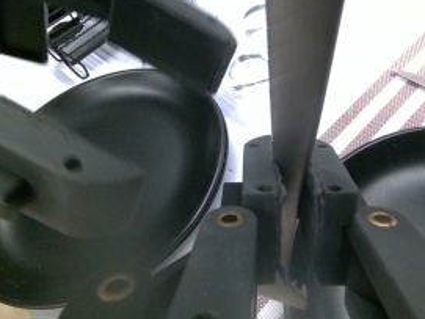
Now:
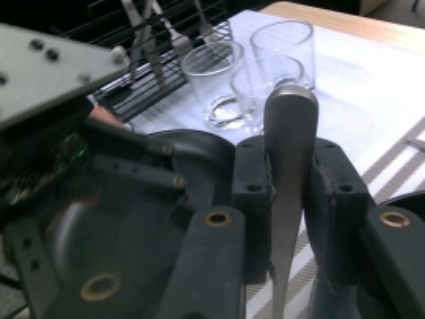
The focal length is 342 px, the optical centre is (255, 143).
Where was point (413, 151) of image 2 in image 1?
[400, 84]
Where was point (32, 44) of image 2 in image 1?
moved
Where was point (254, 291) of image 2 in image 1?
hidden
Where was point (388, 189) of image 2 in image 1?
[371, 127]
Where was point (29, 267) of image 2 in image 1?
moved
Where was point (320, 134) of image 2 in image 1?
hidden
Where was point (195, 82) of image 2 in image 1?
hidden
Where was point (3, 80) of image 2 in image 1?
out of view
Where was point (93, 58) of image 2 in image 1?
moved
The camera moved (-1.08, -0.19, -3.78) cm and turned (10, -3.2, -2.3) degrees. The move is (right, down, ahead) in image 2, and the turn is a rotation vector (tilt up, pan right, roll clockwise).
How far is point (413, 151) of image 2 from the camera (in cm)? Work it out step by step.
Match in image 1: (400, 84)
Lens distortion: small
With the camera's turn undone = (400, 84) rotated by (-10, 3.2, 2.3) degrees = (422, 150)
Shift in x = 422 - 413 = 9 px, too small to triangulate
Depth ≈ 33.3 cm
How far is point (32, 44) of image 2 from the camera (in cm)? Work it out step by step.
Match in image 1: it moved, so can't triangulate
Depth ≈ 13.5 cm
